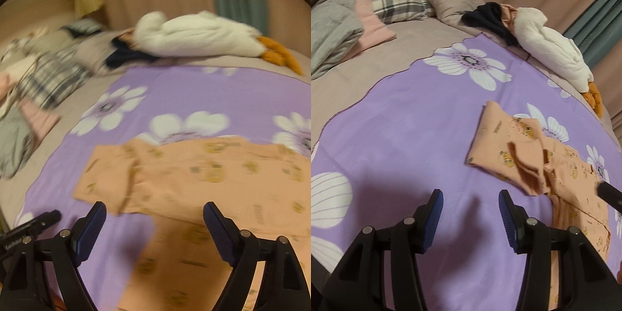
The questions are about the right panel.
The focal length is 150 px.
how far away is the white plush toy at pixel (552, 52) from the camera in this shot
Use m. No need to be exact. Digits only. 0.38
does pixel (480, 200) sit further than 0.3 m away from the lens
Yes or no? no
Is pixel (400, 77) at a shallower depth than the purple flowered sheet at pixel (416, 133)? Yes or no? no
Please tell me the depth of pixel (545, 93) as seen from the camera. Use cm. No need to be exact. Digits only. 43
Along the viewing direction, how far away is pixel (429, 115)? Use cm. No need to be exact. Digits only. 19
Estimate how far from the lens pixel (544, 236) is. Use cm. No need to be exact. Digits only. 6
